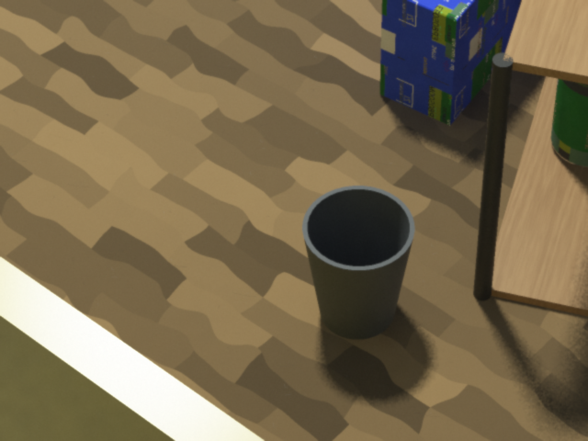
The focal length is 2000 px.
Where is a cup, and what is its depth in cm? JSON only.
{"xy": [357, 242], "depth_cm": 129.9}
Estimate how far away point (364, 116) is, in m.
1.427
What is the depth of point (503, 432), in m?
1.245
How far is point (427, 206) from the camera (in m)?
1.370
